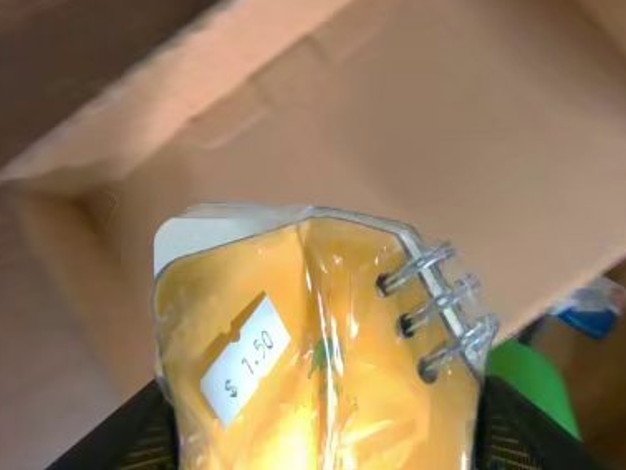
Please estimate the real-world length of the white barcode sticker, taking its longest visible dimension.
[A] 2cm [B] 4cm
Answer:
A
